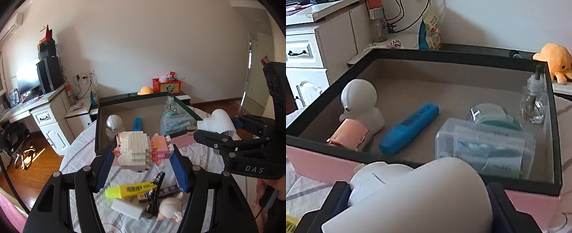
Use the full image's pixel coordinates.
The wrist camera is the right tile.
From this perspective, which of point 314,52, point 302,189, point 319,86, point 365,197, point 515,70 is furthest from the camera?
point 319,86

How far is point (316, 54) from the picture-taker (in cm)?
109.9

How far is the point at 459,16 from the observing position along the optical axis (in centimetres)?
136.0

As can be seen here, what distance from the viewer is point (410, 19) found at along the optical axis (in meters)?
1.428

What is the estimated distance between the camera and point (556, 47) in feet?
3.381

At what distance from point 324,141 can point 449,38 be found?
1.234 metres

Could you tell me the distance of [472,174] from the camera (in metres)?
0.090

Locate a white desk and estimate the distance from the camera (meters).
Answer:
[298, 15], 1.037 meters

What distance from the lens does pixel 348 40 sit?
4.118 ft

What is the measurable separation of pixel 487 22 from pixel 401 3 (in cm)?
47.3

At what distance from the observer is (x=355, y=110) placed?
0.310 metres

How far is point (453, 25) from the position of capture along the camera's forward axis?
1396 mm

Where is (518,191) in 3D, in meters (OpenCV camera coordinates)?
(0.070, 0.058, 0.200)

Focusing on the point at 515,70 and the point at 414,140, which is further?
the point at 515,70

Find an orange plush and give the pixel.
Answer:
(553, 60)

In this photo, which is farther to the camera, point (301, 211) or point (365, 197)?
point (301, 211)

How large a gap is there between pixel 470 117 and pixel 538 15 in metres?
1.173

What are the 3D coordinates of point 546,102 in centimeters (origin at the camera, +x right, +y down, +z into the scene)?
(14.7, -1.8, 31.7)

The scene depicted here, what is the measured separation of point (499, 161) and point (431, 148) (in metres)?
0.098
